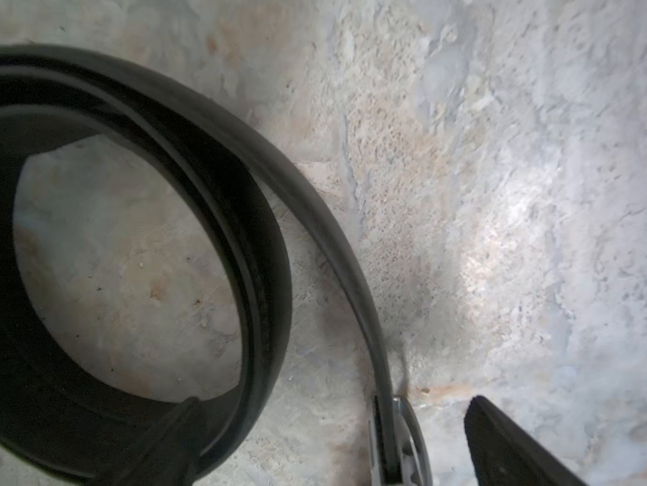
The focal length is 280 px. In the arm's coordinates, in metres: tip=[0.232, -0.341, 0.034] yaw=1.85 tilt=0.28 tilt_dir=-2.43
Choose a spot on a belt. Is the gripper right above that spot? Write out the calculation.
Belt: pixel (32, 98)
Where the gripper would land: (345, 362)
Error right in the image ≈ -0.091 m
Error up in the image ≈ 0.092 m
Image right, in the arm's axes = (cos(yaw), sin(yaw)) = (cos(1.85), sin(1.85)) = (-0.276, 0.961)
Image up, in the arm's axes = (-sin(yaw), cos(yaw)) = (-0.961, -0.276)
Move = error right × image right + error up × image up = -0.091 × (-0.276, 0.961) + 0.092 × (-0.961, -0.276) = (-0.063, -0.113) m
Goal = tip + move = (0.232, -0.341) + (-0.063, -0.113) = (0.169, -0.454) m
Length of the move = √((-0.063)² + (-0.113)²) = 0.129 m
Lined up (within 0.02 m)? 0.129 ≥ 0.02, so no
